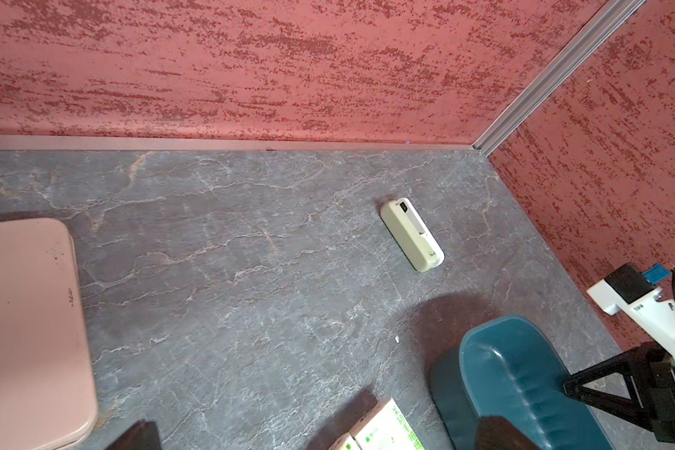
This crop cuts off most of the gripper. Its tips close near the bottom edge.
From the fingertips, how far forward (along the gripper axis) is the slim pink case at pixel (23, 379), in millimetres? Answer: About 95 millimetres along the axis.
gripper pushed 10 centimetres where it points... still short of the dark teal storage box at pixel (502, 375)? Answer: Yes
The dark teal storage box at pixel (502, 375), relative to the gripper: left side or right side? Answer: That's right.
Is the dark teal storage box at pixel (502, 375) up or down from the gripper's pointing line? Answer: It's down.
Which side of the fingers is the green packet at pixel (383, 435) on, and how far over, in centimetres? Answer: About 5.8 centimetres to the right, I think.
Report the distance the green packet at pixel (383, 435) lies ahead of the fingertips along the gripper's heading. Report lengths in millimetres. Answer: 132 millimetres in the pointing direction.
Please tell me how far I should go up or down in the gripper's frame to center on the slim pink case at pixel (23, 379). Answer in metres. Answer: The gripper should go 0.083 metres down.
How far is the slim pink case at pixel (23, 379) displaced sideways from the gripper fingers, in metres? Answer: It's 0.192 metres to the left.
